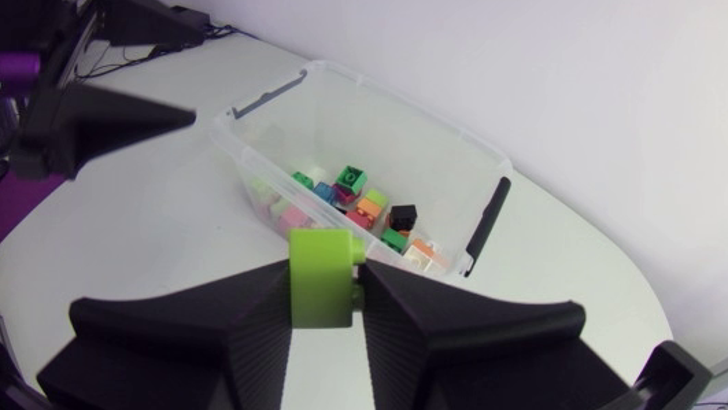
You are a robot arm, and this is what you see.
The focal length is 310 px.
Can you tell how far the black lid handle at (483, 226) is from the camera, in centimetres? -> 24.9 centimetres
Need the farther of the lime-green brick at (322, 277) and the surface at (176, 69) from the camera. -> The surface at (176, 69)
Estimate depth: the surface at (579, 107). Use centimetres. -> 43.1 centimetres
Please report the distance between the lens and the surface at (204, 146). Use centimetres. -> 49.4 centimetres
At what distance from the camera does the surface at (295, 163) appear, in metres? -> 0.450 metres
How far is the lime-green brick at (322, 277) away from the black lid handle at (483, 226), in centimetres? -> 19.0 centimetres
